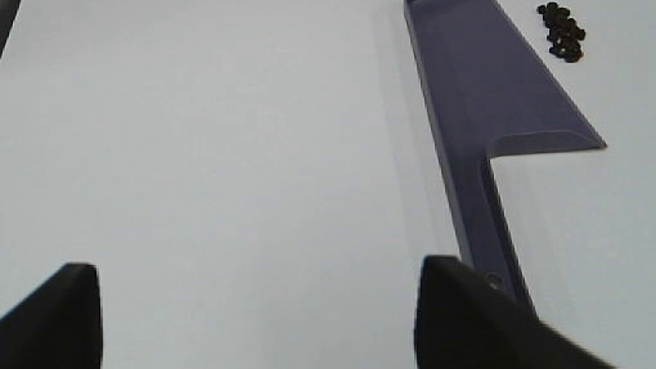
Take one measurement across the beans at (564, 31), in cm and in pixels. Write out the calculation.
True size ≈ 3.0 cm
Edge pixels: (546, 37), (579, 27)
Apparent size = √((579 − 546)² + (37 − 27)²) = 34 px
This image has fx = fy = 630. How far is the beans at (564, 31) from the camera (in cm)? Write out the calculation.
Depth = focal length × true size ÷ apparent size = 630 × 3.0 ÷ 34 = 55.6 cm
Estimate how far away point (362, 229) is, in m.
0.43
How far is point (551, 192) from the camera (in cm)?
43.7
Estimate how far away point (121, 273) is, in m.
0.43
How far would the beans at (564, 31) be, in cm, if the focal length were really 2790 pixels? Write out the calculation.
Depth = focal length × true size ÷ apparent size = 2790 × 3.0 ÷ 34 = 246.2 cm
